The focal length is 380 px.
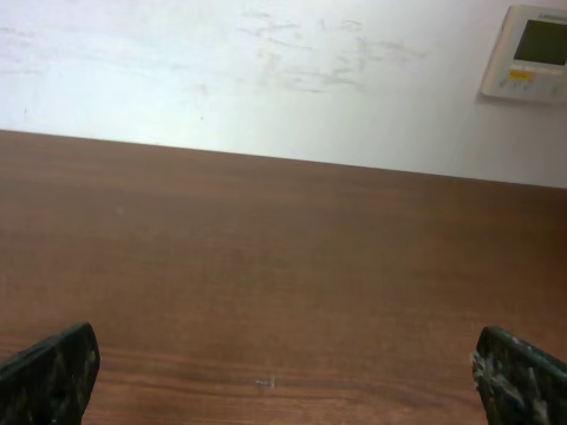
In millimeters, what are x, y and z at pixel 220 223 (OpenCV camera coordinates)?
(-72, 13, 442)

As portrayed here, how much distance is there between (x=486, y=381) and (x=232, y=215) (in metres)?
0.387

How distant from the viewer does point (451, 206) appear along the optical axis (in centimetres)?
55.1

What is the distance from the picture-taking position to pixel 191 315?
1.049 feet

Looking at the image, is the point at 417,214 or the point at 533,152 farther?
the point at 533,152

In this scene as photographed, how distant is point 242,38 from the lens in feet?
1.751

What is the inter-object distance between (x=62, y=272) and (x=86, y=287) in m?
0.034

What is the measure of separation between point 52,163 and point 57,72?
5.48 inches

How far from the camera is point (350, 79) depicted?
1.857 ft

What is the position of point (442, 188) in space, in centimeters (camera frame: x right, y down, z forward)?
(25.0, -3.8, 59.9)

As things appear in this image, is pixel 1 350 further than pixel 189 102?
No

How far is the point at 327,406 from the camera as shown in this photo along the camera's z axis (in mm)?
263

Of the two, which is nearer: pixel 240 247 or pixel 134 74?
pixel 240 247

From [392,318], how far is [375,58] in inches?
15.02

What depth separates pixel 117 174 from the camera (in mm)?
514

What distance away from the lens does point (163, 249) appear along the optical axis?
390mm

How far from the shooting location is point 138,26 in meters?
0.523

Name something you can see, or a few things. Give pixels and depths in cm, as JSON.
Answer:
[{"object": "pale wall", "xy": [266, 71], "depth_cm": 55.7}, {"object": "white panel", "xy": [552, 53], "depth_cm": 53.9}]
